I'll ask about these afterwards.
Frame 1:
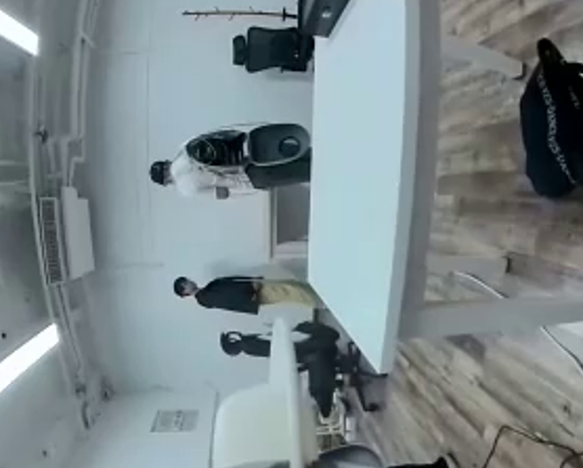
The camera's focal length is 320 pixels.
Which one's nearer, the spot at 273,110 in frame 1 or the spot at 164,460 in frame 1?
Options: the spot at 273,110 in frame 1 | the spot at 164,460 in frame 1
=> the spot at 164,460 in frame 1
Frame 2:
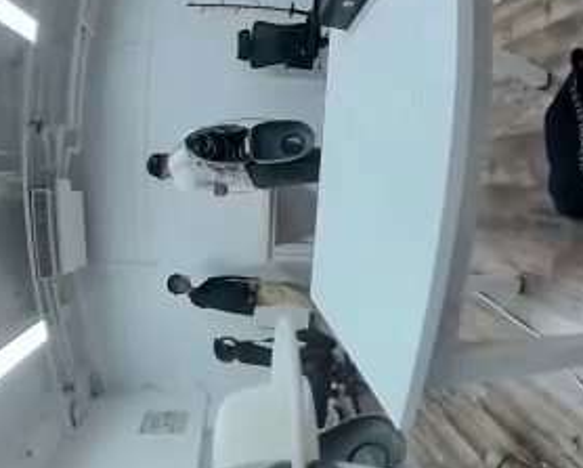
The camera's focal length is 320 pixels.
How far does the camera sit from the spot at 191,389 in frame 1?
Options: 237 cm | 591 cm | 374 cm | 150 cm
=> 374 cm
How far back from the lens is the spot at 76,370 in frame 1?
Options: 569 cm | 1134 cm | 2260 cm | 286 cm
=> 286 cm
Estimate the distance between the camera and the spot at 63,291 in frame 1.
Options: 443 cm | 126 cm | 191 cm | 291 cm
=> 291 cm
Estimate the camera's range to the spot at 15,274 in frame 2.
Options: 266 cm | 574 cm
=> 266 cm
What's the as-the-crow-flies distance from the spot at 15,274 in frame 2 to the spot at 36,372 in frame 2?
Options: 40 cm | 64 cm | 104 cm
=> 104 cm
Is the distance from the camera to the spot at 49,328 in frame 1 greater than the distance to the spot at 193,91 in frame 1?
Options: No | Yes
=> No
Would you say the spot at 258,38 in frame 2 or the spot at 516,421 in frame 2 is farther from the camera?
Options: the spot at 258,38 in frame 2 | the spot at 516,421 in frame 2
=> the spot at 258,38 in frame 2
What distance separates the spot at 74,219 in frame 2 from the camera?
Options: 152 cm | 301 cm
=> 301 cm
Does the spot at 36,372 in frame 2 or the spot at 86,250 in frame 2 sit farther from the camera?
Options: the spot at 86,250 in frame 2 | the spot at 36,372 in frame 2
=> the spot at 86,250 in frame 2
